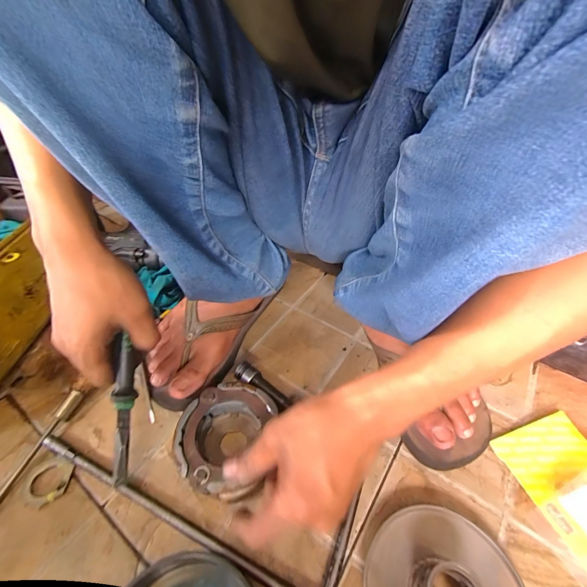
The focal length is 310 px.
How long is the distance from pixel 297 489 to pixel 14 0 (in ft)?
0.941

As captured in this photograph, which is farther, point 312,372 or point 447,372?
point 312,372

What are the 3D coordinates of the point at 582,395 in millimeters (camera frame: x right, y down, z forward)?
(327, 115, 352)

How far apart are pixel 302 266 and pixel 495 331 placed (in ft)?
1.094

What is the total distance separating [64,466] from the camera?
11.91 inches

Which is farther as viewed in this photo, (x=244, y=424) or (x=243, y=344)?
(x=243, y=344)

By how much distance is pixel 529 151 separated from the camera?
10.3 centimetres

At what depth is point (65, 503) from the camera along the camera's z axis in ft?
0.940

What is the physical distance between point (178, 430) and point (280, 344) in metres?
0.160

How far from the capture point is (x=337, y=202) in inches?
11.35

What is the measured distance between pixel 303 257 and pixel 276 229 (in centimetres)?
17.9

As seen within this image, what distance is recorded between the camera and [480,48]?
0.320 ft

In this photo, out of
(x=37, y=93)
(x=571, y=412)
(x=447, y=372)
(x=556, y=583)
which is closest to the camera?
(x=37, y=93)

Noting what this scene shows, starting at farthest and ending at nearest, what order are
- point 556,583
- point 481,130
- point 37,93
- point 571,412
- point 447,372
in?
point 571,412
point 556,583
point 447,372
point 37,93
point 481,130

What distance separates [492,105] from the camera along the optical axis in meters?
0.095

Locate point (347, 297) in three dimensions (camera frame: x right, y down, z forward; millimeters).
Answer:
(61, 5, 354)

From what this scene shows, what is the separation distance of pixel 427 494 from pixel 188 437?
0.228 metres

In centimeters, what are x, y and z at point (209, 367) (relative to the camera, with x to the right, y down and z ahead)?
(-9.7, 8.5, 36.0)

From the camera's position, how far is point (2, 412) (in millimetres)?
352

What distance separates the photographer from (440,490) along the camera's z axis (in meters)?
0.289

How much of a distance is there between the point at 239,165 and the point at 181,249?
84 millimetres

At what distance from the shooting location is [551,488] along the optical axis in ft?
0.926
